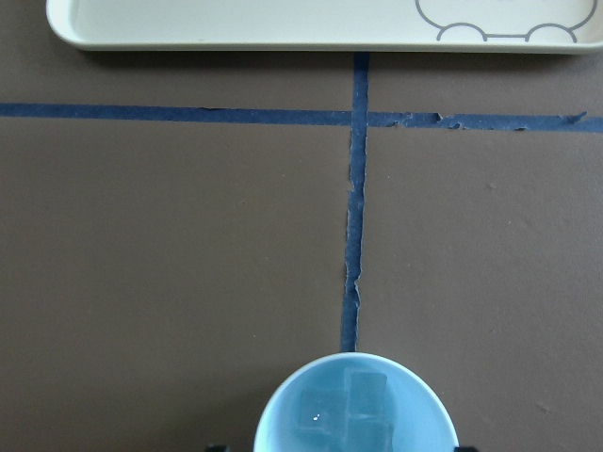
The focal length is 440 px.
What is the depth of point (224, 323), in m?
0.26
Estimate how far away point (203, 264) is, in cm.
26.6
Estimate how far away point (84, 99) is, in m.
0.29
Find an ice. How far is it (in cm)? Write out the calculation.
Location: (367, 385)
Opposite edges: (350, 393), (385, 394)
Size in the image = √((385 − 350)² + (394 − 393)²) = 35 px
Physical size ≈ 1.8 cm
Depth = focal length × physical size / size in the image = 440 × 1.8 / 35 = 22.6 cm
